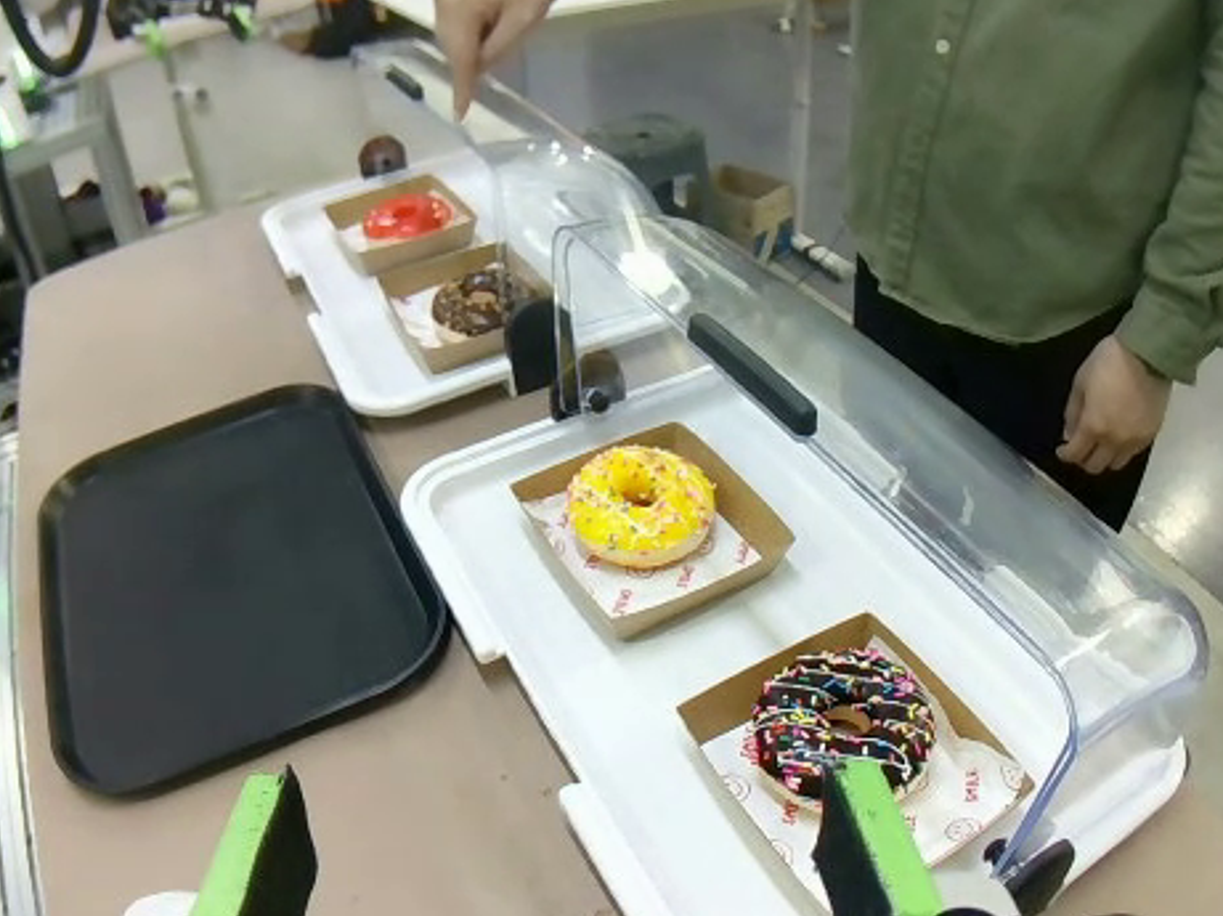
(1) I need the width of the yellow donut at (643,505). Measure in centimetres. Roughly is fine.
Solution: That'd be about 9 cm.
